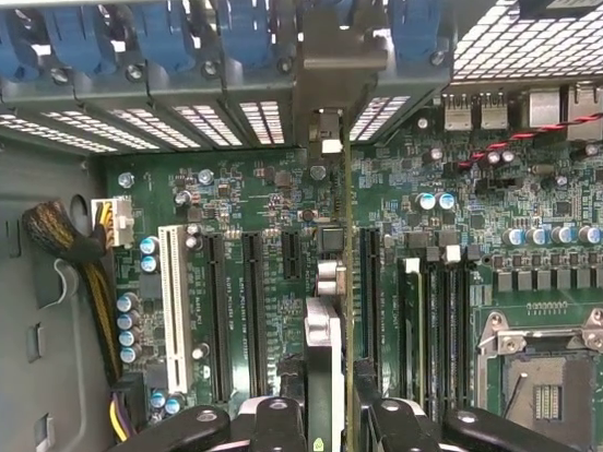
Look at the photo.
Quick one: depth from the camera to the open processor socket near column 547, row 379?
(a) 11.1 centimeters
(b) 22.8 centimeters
(b)
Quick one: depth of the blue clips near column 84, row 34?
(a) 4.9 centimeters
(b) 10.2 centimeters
(b)
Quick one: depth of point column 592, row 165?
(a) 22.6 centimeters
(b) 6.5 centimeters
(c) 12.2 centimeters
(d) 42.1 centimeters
(a)
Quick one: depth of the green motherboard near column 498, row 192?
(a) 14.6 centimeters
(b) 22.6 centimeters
(b)
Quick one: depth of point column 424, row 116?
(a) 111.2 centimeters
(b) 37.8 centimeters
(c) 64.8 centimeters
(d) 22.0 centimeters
(d)
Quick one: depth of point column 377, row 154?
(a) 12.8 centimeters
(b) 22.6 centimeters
(b)
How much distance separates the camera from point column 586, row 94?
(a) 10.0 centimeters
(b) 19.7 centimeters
(b)
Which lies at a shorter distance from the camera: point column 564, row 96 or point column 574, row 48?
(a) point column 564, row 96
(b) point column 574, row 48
(b)
